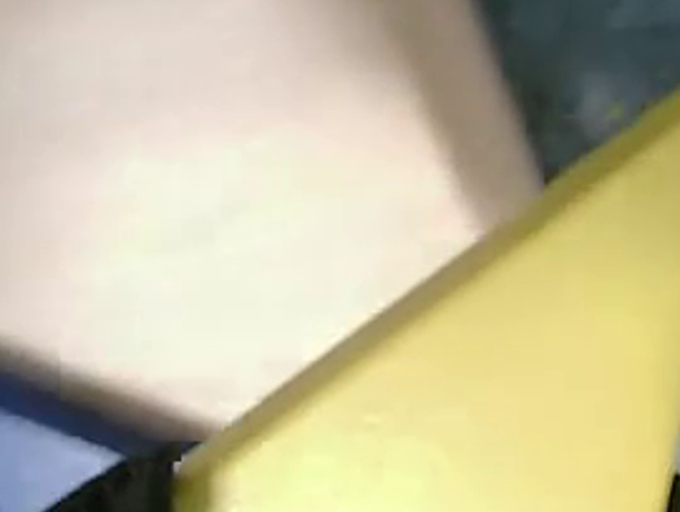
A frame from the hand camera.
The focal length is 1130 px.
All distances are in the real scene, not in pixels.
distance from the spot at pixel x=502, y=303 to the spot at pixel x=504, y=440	0.6 in.
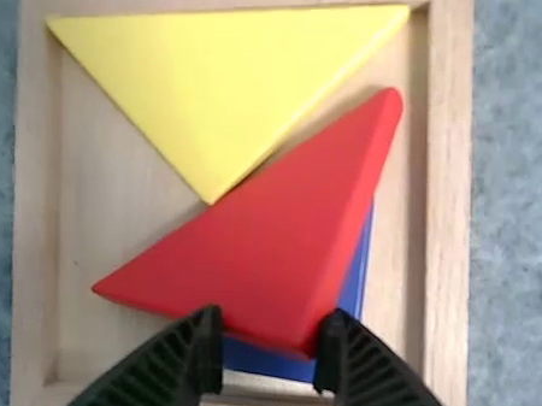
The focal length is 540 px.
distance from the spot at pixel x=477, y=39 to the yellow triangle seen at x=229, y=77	2.5 in.
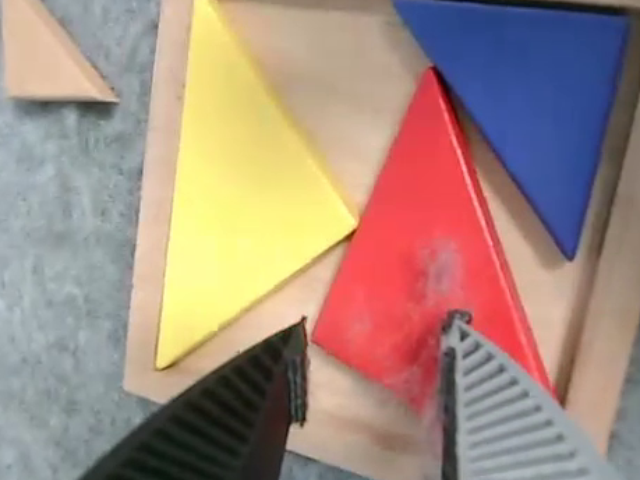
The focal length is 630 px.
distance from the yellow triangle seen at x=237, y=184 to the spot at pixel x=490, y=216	2.4 in.
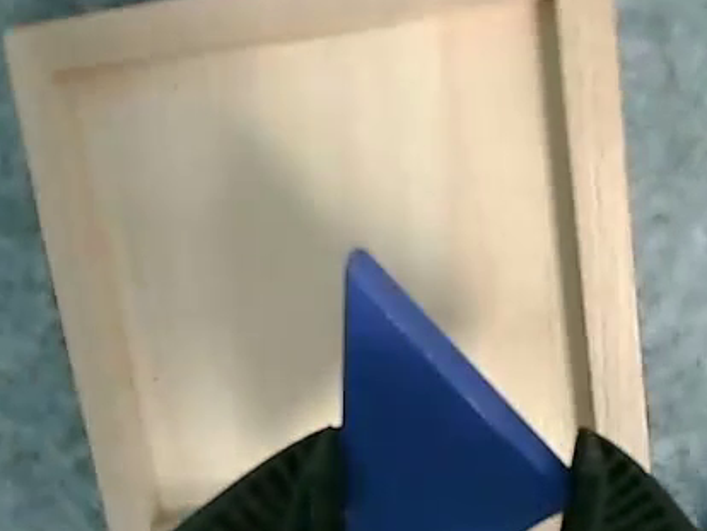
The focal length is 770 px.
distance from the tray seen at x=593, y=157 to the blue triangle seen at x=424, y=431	2.5 in.
